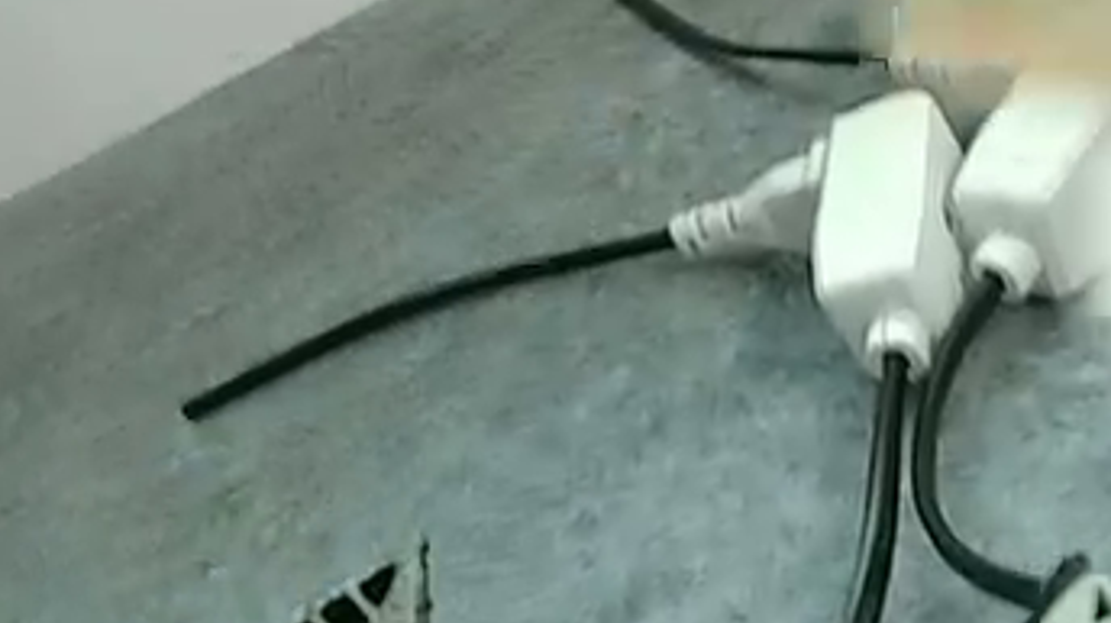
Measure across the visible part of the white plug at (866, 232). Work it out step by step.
Actual size ≈ 2.3 cm
Edge pixels: (814, 234), (950, 230)
Size in pixels = √((950 − 814)² + (234 − 230)²) = 136 px
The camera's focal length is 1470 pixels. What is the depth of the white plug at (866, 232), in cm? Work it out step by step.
Distance = focal length × actual size / size in pixels = 1470 × 2.3 / 136 = 24.9 cm
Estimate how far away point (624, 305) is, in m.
0.301
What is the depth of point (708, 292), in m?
0.295
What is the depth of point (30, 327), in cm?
39.0
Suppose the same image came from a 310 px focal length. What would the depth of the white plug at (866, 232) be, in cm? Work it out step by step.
Distance = focal length × actual size / size in pixels = 310 × 2.3 / 136 = 5.2 cm
